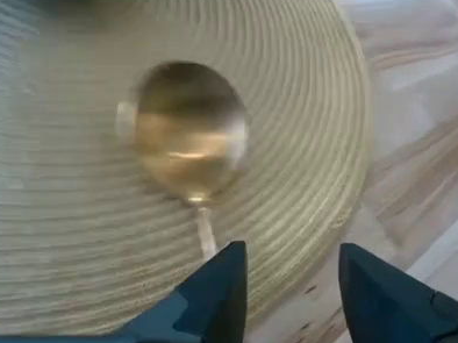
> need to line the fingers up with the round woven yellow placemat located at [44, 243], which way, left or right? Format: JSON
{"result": "left"}
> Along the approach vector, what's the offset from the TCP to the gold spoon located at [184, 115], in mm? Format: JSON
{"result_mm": 64}
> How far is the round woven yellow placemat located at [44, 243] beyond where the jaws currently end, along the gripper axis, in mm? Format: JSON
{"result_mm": 9}
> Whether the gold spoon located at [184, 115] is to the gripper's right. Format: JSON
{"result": false}
